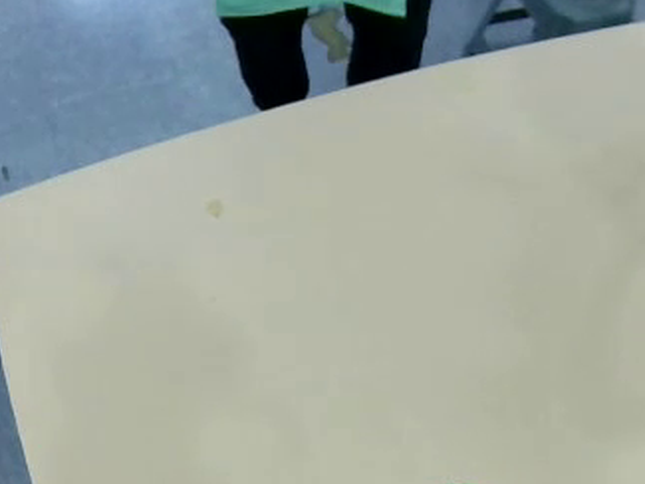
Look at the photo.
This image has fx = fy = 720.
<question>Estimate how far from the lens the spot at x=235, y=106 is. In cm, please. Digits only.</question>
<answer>191.4</answer>
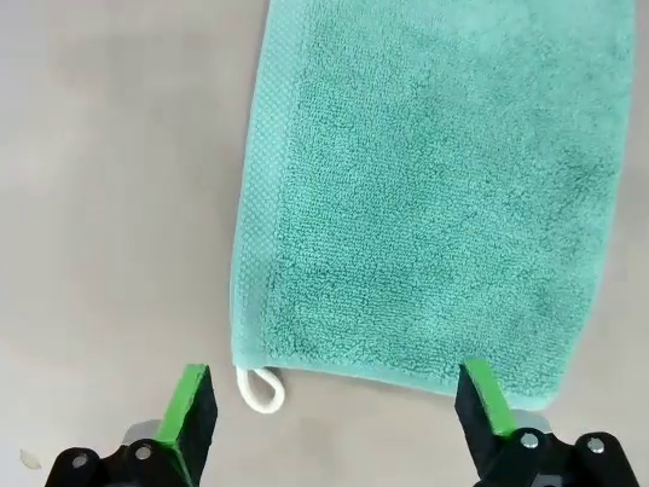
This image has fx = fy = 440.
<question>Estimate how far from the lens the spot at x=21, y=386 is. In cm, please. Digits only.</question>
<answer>22.0</answer>
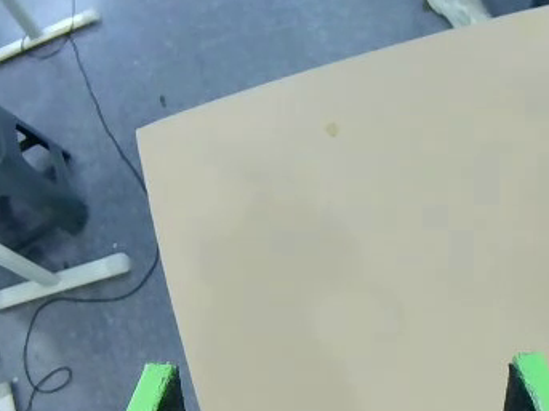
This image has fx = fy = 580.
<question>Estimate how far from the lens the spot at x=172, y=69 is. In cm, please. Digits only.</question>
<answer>195.5</answer>
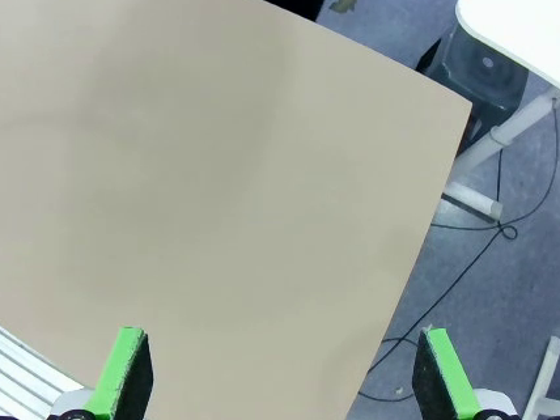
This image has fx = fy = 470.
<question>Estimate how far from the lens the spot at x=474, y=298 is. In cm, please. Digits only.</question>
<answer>151.5</answer>
